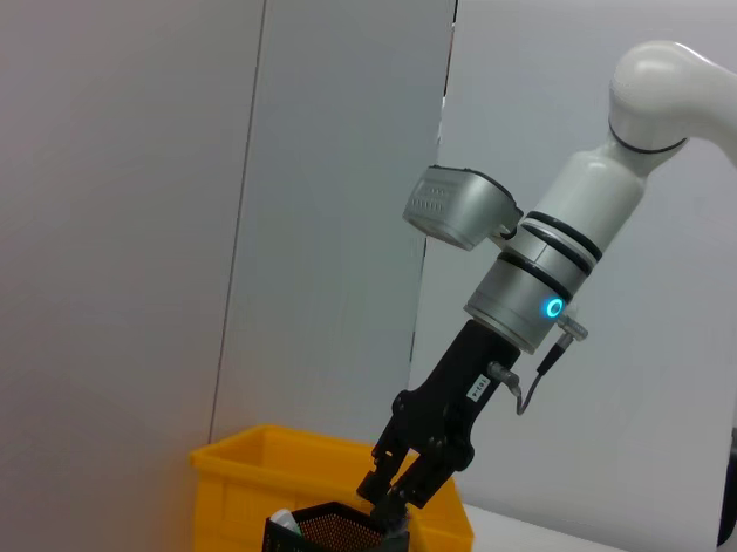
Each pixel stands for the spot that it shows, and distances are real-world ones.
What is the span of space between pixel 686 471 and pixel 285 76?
2.096ft

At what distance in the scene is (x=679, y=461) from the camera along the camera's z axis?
85.2 centimetres

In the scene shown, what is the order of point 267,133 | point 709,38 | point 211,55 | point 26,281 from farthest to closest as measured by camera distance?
point 709,38 → point 267,133 → point 211,55 → point 26,281

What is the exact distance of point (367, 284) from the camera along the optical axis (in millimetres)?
860

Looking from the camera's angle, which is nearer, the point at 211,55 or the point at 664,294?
the point at 211,55

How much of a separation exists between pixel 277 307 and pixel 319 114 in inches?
7.99

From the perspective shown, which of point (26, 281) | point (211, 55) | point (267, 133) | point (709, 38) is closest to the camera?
point (26, 281)

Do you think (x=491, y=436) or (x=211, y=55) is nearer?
(x=211, y=55)

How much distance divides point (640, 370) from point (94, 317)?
2.105 feet

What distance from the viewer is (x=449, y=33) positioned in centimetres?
98.5

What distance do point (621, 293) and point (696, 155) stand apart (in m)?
0.184

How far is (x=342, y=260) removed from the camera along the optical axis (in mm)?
804

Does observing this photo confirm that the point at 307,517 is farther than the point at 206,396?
No

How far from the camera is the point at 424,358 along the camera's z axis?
98.5 cm

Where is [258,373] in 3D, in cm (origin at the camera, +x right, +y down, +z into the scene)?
(-10.7, 9.4, 69.0)

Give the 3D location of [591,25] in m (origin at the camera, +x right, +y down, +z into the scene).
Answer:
(0.282, -0.318, 0.917)

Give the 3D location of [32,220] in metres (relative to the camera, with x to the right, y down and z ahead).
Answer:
(-0.216, -0.035, 0.460)

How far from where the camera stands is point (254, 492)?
1.826 feet

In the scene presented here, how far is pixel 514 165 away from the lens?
3.105ft

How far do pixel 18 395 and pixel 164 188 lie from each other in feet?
0.605

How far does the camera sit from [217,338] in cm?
62.9

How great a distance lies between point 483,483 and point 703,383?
0.299 m

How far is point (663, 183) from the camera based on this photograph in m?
0.870
